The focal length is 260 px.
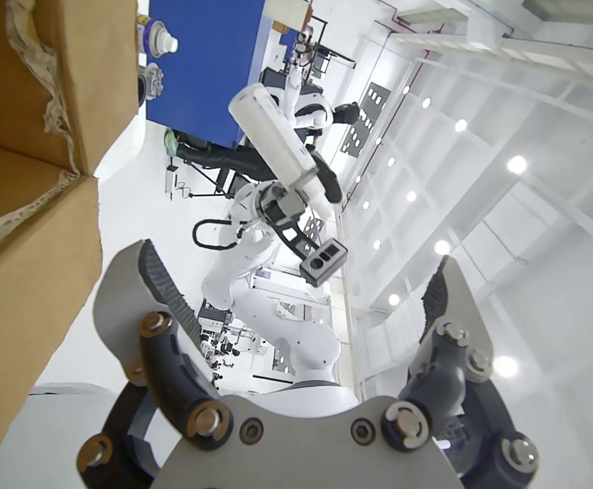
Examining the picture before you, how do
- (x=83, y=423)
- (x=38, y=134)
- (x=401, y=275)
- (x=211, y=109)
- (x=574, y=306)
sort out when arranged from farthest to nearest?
(x=401, y=275)
(x=574, y=306)
(x=211, y=109)
(x=83, y=423)
(x=38, y=134)

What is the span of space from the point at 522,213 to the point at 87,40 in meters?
6.974

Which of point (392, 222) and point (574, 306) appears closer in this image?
point (574, 306)

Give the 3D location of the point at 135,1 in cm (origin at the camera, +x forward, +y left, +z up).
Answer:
(19.1, 12.3, 18.5)

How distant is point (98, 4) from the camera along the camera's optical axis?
0.148 meters

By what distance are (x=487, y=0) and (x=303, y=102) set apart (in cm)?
678.4

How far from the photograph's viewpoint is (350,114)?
228.6 centimetres

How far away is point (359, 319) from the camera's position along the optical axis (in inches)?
316.39

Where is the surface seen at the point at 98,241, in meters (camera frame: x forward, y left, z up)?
(0.225, 0.170, 0.003)

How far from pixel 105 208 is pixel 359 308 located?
7.537 m

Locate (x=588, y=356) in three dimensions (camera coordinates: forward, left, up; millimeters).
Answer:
(3385, -4360, -1677)

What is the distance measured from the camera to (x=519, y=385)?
4.302 m

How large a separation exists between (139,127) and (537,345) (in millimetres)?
6215

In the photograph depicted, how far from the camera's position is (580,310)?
365.8cm

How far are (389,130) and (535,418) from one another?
29.671 ft

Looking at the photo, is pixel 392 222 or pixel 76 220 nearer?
pixel 76 220

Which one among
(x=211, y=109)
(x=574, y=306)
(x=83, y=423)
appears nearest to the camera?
(x=83, y=423)

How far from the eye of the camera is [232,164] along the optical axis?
8.927ft

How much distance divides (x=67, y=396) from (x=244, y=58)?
0.953m

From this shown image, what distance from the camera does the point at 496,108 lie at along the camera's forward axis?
6.052m

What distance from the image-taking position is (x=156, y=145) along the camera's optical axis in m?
2.342

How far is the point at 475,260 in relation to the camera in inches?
238.95

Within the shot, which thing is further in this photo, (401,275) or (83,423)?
(401,275)
